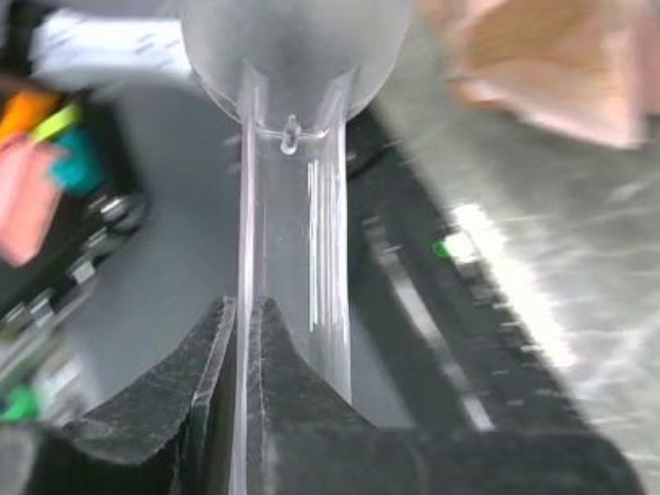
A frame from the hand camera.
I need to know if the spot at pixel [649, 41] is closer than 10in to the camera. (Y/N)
N
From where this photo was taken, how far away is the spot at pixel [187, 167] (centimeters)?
~73.3cm
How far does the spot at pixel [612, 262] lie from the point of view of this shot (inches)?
~18.7in
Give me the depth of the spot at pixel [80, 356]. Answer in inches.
~31.3in
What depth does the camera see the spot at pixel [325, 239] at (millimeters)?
~145mm
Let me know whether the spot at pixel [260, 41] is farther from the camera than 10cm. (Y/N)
Y
